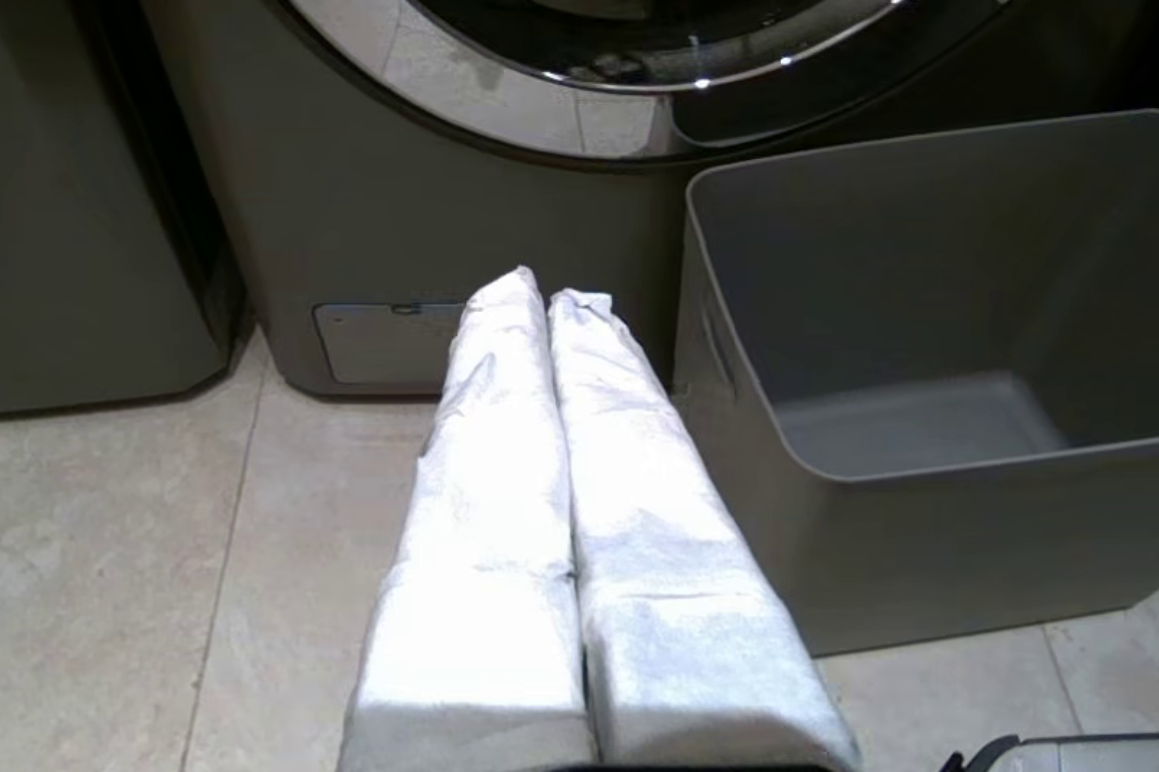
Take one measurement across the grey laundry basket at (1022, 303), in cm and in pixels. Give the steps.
Actual span ≈ 36.7 cm
Endpoints: (997, 127), (1067, 614)
Span in the image = √((1067 − 997)² + (614 − 127)²) = 492 px
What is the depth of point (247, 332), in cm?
101.2
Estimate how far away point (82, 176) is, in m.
0.726
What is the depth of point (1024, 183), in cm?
70.3
